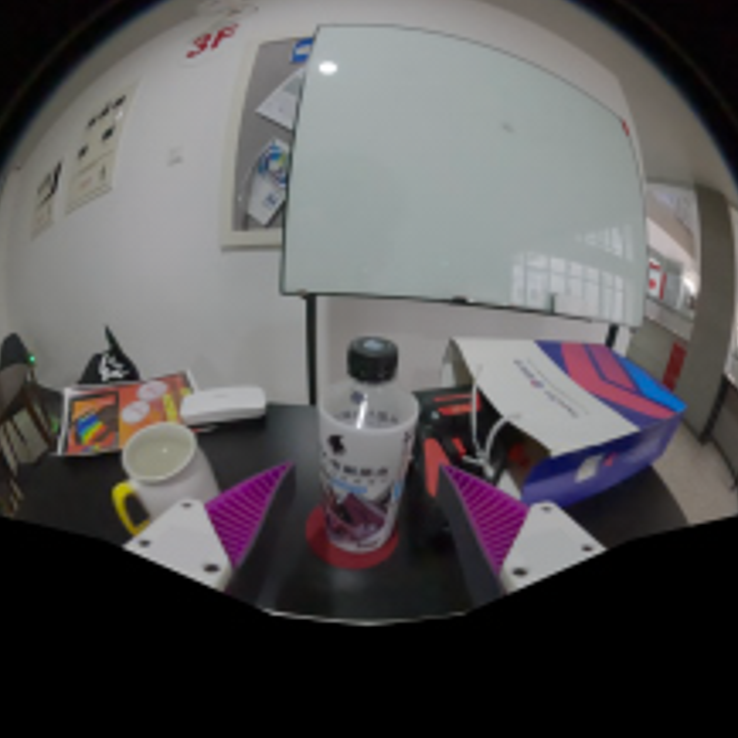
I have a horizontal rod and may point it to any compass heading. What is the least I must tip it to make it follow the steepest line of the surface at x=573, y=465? ~89 degrees
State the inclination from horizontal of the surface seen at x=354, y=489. ~88 degrees
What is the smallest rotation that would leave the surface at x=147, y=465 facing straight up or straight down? ~16 degrees
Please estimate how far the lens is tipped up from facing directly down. ~64 degrees
